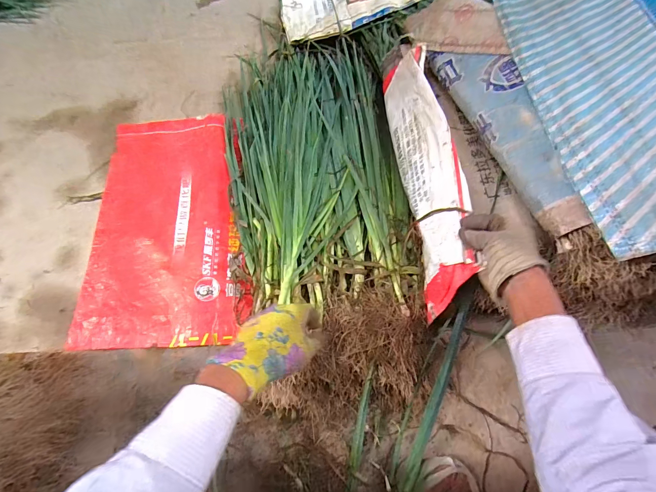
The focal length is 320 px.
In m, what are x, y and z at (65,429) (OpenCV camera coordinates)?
(-0.433, 0.303, 0.532)

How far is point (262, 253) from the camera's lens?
610 mm

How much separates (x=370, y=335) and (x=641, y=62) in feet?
1.689

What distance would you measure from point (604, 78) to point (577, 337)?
0.356 m

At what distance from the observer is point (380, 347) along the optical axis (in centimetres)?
52.6

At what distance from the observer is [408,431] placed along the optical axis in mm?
580

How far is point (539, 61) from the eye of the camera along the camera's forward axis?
50.5 centimetres

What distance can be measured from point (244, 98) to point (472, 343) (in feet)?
2.554

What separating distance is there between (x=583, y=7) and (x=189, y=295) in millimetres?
811

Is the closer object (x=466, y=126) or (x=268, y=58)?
(x=466, y=126)

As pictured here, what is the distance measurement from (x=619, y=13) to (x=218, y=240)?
0.745 metres

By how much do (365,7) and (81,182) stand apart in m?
0.834

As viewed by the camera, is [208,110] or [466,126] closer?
[466,126]

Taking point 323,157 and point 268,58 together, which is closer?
point 323,157

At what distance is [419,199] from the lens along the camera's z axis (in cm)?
55.1

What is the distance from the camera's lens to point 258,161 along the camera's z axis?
683 millimetres

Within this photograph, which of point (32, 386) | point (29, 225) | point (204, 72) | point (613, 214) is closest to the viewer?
point (613, 214)

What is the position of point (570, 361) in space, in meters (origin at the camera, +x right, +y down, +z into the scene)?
(0.239, 0.114, 0.317)

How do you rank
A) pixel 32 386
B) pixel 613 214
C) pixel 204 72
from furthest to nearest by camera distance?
1. pixel 204 72
2. pixel 32 386
3. pixel 613 214

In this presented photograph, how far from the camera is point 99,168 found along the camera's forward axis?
772mm

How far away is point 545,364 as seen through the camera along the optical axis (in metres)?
0.324

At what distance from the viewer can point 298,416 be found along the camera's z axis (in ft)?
1.887

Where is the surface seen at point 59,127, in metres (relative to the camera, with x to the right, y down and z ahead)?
(-0.674, -0.297, 0.807)
